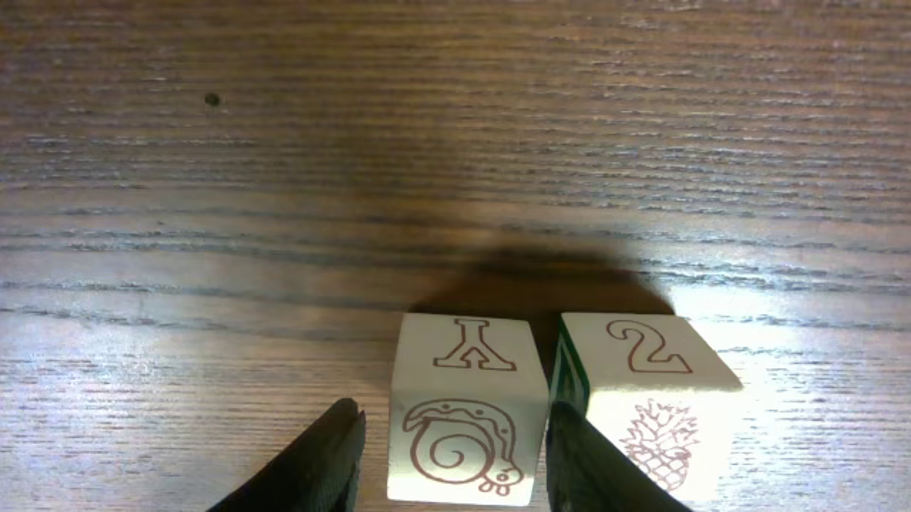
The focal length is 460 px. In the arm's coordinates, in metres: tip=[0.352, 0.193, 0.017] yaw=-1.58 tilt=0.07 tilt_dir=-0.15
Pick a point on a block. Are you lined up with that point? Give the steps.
Block: at (470, 383)
Spot straight below the gripper: (450, 423)
Gap right in the image ~ 0.004 m
Gap up in the image ~ 0.012 m
Image right, in the arm's axes = (cos(yaw), sin(yaw)) = (cos(-1.58), sin(-1.58)) = (-0.009, -1.000)
Image up, in the arm's axes = (-sin(yaw), cos(yaw)) = (1.000, -0.009)
Move = gap right * image right + gap up * image up = 0.004 * (-0.009, -1.000) + 0.012 * (1.000, -0.009) = (0.012, -0.004) m
New position = tip + move = (0.352, 0.193) + (0.012, -0.004) = (0.364, 0.189) m
Length of the move = sqrt(0.012**2 + (-0.004)**2) = 0.013 m
Lined up (within 0.02 m)? 0.013 < 0.02, so yes
